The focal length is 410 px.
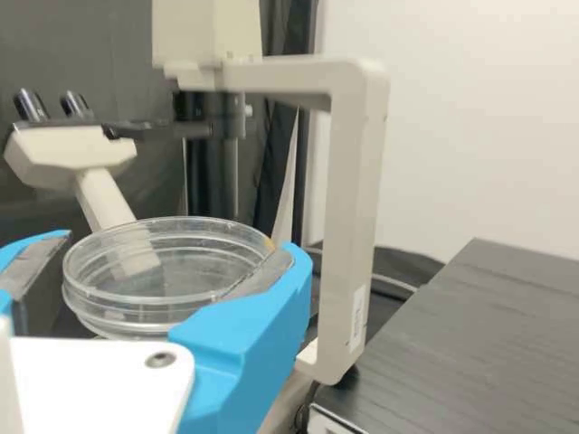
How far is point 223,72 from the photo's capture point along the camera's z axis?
29.5cm

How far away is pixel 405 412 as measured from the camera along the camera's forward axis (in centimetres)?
28.1

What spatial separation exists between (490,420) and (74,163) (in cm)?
42.2

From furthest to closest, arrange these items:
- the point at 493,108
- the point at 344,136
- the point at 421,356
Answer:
1. the point at 493,108
2. the point at 421,356
3. the point at 344,136

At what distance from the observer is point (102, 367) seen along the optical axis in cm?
6.4

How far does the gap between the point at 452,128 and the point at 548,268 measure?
44.7cm

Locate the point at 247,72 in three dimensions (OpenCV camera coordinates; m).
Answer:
(-0.029, -0.099, 0.282)

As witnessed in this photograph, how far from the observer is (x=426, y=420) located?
10.81 inches

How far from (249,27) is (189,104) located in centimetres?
7.5

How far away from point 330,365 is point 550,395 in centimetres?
16.9

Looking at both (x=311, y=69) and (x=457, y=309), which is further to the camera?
(x=457, y=309)

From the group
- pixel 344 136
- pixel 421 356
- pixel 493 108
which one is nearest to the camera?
pixel 344 136

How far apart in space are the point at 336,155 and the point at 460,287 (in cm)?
31.1

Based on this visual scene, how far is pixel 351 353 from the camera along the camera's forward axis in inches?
11.68

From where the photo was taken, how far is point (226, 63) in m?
0.291

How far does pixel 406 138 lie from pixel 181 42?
0.763 metres

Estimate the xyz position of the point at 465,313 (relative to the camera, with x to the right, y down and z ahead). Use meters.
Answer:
(0.182, 0.100, 0.423)

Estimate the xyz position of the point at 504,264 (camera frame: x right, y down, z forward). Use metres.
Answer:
(0.296, 0.066, 0.565)

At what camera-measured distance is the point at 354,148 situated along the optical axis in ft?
0.815

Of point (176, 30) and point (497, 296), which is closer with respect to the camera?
point (176, 30)

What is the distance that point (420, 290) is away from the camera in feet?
1.544

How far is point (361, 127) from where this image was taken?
0.243 metres

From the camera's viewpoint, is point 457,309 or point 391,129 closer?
point 457,309
